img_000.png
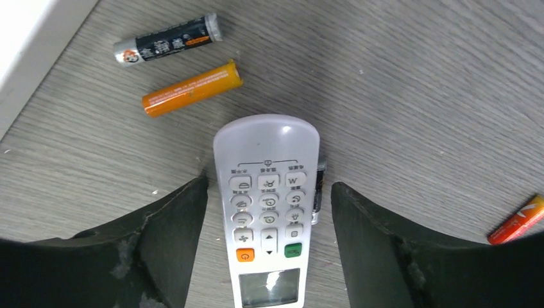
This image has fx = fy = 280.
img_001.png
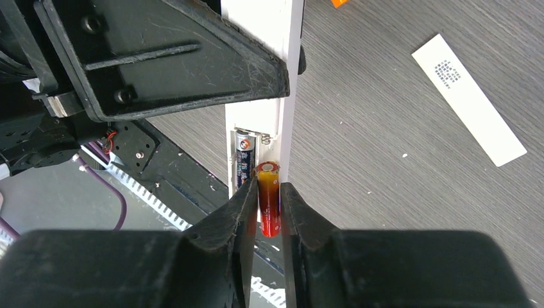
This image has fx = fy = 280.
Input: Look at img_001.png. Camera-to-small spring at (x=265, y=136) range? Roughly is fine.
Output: about 5 inches
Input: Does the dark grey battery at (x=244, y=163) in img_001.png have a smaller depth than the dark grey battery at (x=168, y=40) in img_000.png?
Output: nope
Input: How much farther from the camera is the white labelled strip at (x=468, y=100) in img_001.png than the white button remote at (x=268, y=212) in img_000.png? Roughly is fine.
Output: 5 inches
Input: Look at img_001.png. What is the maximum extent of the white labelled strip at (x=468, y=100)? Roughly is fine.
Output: about 6 inches
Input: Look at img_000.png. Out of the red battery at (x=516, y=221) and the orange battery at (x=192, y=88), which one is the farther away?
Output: the red battery
